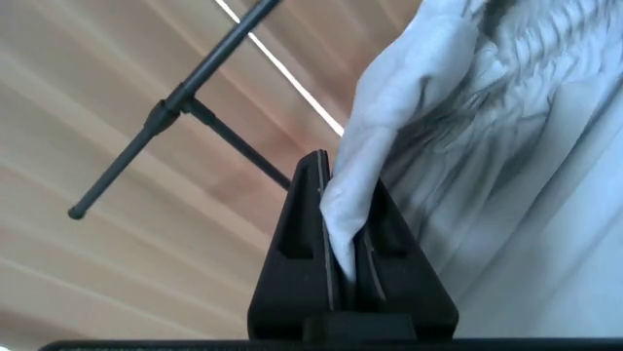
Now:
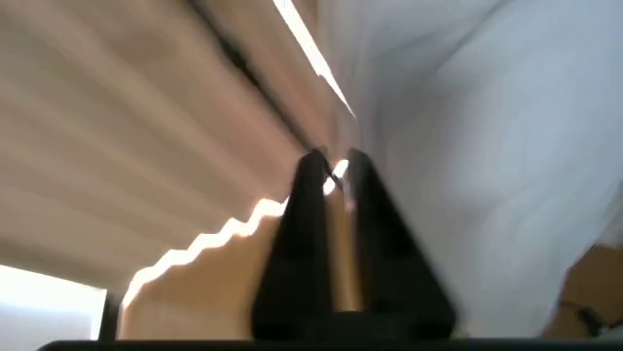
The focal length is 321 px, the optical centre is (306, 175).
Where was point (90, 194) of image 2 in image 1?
[194, 309]
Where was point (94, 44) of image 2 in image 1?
[202, 193]
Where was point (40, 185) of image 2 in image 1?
[157, 304]
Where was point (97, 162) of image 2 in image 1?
[201, 281]
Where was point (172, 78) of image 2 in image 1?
[259, 208]
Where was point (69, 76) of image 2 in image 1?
[184, 218]
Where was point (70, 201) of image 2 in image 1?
[178, 316]
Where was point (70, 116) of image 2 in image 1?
[183, 247]
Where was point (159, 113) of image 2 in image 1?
[249, 237]
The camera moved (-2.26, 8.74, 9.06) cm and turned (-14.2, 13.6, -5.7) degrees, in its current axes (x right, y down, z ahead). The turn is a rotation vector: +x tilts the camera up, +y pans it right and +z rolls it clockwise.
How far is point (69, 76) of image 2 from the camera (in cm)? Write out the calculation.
Match in image 1: (184, 218)
Lens distortion: small
Corrected for the turn = (184, 218) rotated by (14.2, -13.6, 5.7) degrees = (85, 120)
Parallax in y = 120 - 76 = 44 px
Pixels from centre = 120 - 175 = -55 px
Depth = (focal length × move down - pixels from centre × move ahead) / parallax = (321 × 8.74 - (-55) × 9.06) / 44 = (2805.54 - (-498.3)) / 44 = 3303.84 / 44 = 75.1 cm
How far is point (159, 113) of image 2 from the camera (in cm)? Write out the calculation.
Match in image 1: (249, 237)
Lens distortion: small
Corrected for the turn = (249, 237) rotated by (14.2, -13.6, 5.7) degrees = (164, 148)
Parallax in y = 148 - 113 = 35 px
Pixels from centre = 148 - 175 = -27 px
Depth = (focal length × move down - pixels from centre × move ahead) / parallax = (321 × 8.74 - (-27) × 9.06) / 35 = (2805.54 - (-244.62)) / 35 = 3050.16 / 35 = 87.1 cm
